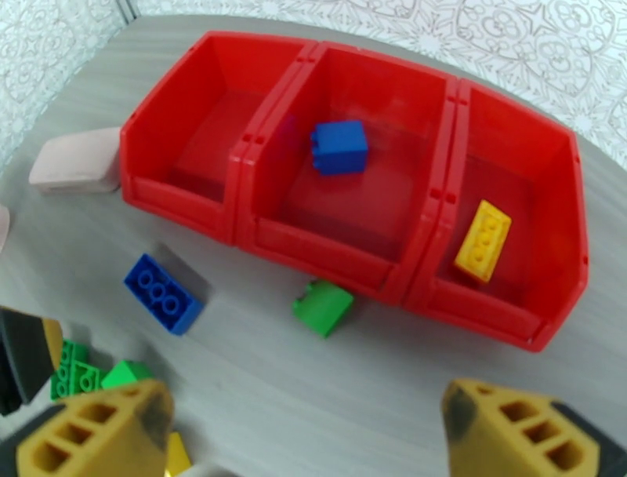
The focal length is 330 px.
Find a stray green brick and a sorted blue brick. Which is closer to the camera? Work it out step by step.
Stray green brick: pixel (324, 307), depth ≈ 20.9 cm
Sorted blue brick: pixel (339, 147), depth ≈ 24.8 cm
Comparison: 20.9 < 24.8
Closer to the camera: stray green brick
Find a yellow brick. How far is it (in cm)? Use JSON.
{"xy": [484, 240], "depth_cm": 23.2}
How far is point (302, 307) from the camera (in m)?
0.218
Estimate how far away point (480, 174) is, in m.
0.270
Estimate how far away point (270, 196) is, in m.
0.236
